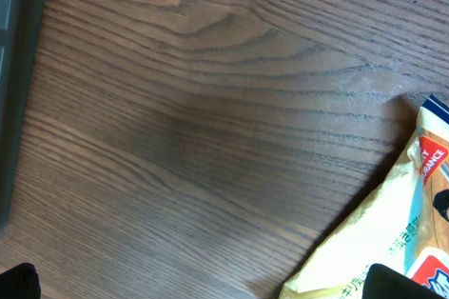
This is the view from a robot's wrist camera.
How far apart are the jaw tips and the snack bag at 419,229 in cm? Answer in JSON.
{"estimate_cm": 16.3}
